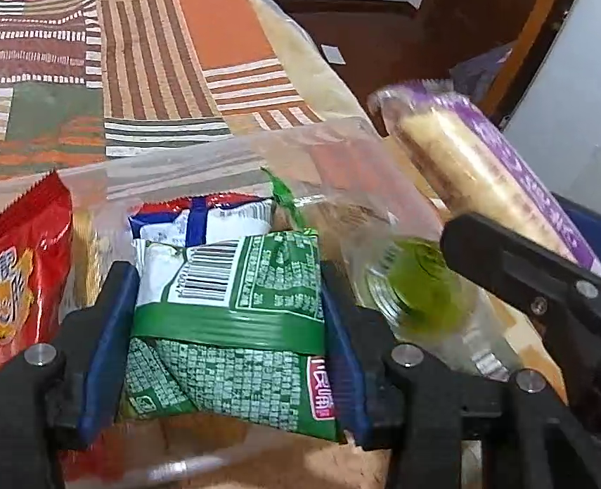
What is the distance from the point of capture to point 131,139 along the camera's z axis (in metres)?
0.35

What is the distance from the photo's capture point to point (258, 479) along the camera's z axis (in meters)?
0.20

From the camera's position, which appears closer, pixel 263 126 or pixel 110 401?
pixel 110 401

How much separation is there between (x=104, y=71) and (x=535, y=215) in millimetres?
492

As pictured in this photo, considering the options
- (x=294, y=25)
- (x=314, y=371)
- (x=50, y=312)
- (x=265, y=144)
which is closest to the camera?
(x=314, y=371)

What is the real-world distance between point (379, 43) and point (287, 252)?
6.302 feet

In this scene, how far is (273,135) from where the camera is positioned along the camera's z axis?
9.58 inches

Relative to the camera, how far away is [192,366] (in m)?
0.10

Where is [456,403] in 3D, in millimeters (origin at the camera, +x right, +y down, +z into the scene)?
(30, 30, 73)

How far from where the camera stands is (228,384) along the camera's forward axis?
100 millimetres

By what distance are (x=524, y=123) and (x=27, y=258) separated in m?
1.36

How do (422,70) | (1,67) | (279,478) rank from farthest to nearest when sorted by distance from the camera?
(422,70) > (1,67) > (279,478)

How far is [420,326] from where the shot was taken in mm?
168

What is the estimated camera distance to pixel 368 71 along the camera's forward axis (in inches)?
63.10

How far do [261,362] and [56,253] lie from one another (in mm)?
86

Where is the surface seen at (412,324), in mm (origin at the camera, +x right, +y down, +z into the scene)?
(45, 33, 168)

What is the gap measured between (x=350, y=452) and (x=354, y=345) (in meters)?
0.16

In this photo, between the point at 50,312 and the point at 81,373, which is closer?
the point at 81,373

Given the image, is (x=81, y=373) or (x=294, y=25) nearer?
(x=81, y=373)

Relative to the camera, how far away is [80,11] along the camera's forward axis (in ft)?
1.56

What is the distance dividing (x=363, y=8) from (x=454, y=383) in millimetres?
2231

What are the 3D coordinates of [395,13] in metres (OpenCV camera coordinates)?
(0.558, -1.209, 2.059)

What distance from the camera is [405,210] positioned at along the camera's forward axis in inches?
9.62
